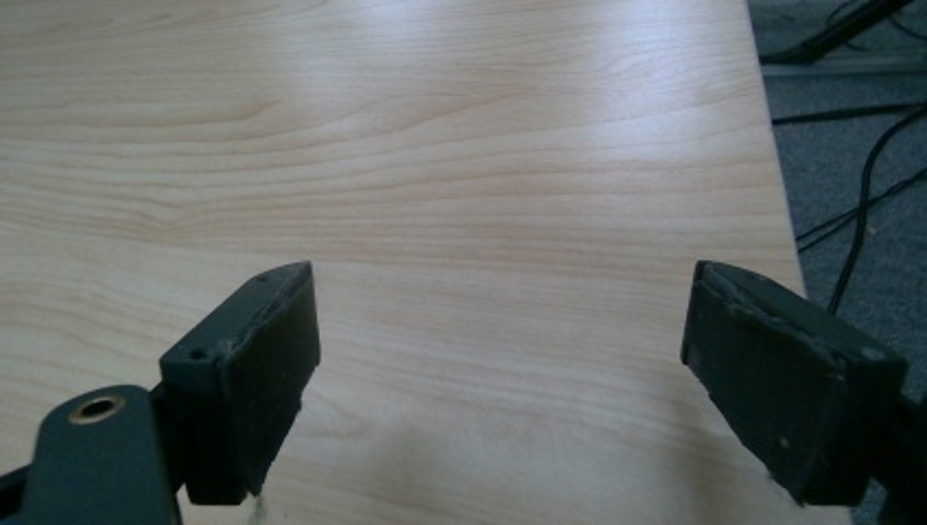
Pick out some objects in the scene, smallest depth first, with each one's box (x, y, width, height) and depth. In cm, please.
1. black cable: [796, 168, 131, 84], 109.8 cm
2. black cable: [829, 107, 98, 208], 116.2 cm
3. black cable: [772, 101, 155, 24], 126.9 cm

